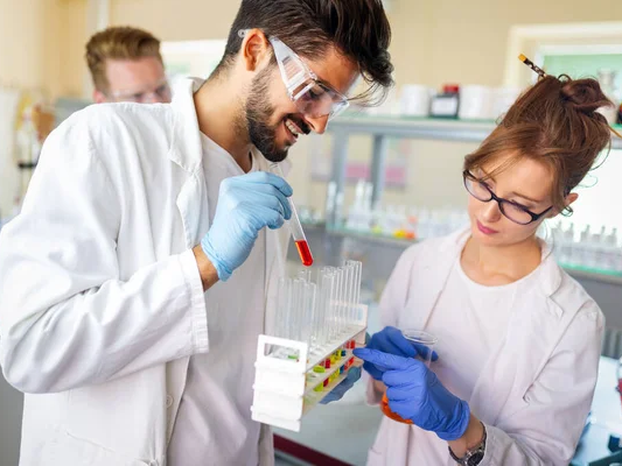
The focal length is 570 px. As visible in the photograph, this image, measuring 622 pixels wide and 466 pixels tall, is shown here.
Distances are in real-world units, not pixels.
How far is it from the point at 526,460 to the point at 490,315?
0.41 m

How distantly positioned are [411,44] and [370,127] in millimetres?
2629

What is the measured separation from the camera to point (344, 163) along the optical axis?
126 inches

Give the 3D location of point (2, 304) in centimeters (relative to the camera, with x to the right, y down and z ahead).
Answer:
(-62, 15, 115)

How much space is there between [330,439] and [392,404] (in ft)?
2.38

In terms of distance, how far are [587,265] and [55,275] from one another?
2.26 m

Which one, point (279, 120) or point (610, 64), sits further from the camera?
point (610, 64)

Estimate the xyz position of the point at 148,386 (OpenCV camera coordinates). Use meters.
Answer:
(-0.36, 0.34, 1.27)

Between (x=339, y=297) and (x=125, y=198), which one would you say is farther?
(x=339, y=297)

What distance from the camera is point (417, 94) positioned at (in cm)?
277

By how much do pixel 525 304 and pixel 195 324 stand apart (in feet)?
3.16

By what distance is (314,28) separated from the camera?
128cm

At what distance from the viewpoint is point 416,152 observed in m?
5.47

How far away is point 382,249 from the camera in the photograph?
3128 millimetres

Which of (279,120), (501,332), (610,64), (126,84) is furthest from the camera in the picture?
(610,64)

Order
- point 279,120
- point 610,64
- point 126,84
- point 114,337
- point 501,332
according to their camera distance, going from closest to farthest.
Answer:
point 114,337
point 279,120
point 501,332
point 126,84
point 610,64

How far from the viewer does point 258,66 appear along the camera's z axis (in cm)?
134

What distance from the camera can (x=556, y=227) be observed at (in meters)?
2.69

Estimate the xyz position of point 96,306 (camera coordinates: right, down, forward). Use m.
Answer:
(-0.42, 0.14, 1.11)

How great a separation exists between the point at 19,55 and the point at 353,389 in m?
4.18

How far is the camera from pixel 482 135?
2.52 meters

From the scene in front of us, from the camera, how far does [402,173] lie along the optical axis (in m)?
5.60

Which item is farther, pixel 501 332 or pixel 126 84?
pixel 126 84
